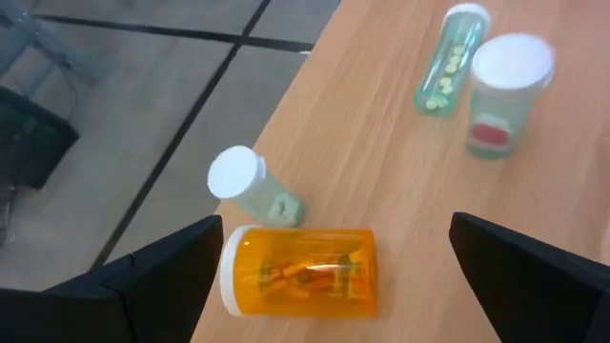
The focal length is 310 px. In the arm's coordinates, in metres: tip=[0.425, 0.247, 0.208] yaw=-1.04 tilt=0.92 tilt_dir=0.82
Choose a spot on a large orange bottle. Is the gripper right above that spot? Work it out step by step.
Large orange bottle: pixel (297, 272)
Spot straight below the gripper: (359, 254)
Error right in the image: about -0.027 m
Error up in the image: about -0.007 m
Image right, in the arm's axes = (cos(yaw), sin(yaw)) = (cos(-1.04), sin(-1.04)) = (0.506, -0.862)
Image up, in the arm's axes = (-sin(yaw), cos(yaw)) = (0.862, 0.506)
Move = error right * image right + error up * image up = -0.027 * (0.506, -0.862) + (-0.007) * (0.862, 0.506) = (-0.020, 0.020) m
Target = tip + move = (0.425, 0.247) + (-0.020, 0.020) = (0.405, 0.267) m
Length of the move = sqrt((-0.020)^2 + 0.020^2) = 0.028 m
Lined up (within 0.02 m)? 0.028 >= 0.02, so no
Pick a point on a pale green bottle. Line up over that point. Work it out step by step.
Pale green bottle: pixel (250, 186)
Spot straight below the gripper: (359, 254)
Error right in the image: about -0.038 m
Error up in the image: about 0.025 m
Image right, in the arm's axes = (cos(yaw), sin(yaw)) = (cos(-1.04), sin(-1.04)) = (0.506, -0.862)
Image up, in the arm's axes = (-sin(yaw), cos(yaw)) = (0.862, 0.506)
Move = error right * image right + error up * image up = -0.038 * (0.506, -0.862) + 0.025 * (0.862, 0.506) = (0.002, 0.045) m
Target = tip + move = (0.425, 0.247) + (0.002, 0.045) = (0.427, 0.292) m
Length of the move = sqrt(0.002^2 + 0.045^2) = 0.045 m
Lined up already (within 0.02 m)? 0.045 >= 0.02, so no
